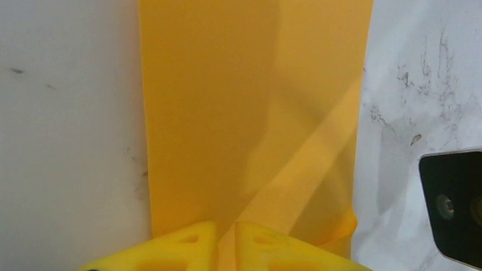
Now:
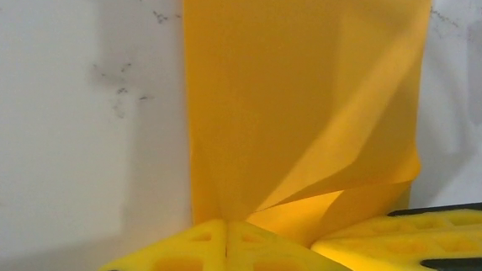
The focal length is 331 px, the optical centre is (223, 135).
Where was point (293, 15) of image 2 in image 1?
[291, 116]
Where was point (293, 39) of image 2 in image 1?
[287, 136]
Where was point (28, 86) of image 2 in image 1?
[62, 167]
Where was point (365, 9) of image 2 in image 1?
[339, 115]
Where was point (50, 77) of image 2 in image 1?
[85, 159]
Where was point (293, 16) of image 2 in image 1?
[290, 117]
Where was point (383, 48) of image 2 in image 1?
[346, 146]
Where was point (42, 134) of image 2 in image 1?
[64, 215]
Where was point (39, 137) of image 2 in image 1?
[60, 218]
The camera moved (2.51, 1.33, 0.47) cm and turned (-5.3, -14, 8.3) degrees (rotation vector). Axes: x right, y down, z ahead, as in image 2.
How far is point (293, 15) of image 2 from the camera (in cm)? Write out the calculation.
Match in image 1: (291, 116)
Lens distortion: small
With the camera's turn undone = (291, 116) rotated by (5.3, 14, -8.3) degrees = (376, 65)
Shift in x = 376 - 293 = 83 px
Pixels from centre = 376 - 223 = 153 px
Depth = (focal length · move right - pixels from centre · move ahead) / shift = (331 · 2.51 - 153 · 0.47) / 83 = (830.81 - 71.91) / 83 = 758.9 / 83 = 9.1 cm
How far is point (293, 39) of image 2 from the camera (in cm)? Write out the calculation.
Match in image 1: (287, 136)
Lens distortion: small
With the camera's turn undone = (287, 136) rotated by (5.3, 14, -8.3) degrees = (374, 88)
Shift in x = 374 - 293 = 81 px
Pixels from centre = 374 - 223 = 151 px
Depth = (focal length · move right - pixels from centre · move ahead) / shift = (331 · 2.51 - 151 · 0.47) / 81 = (830.81 - 70.97) / 81 = 759.84 / 81 = 9.4 cm
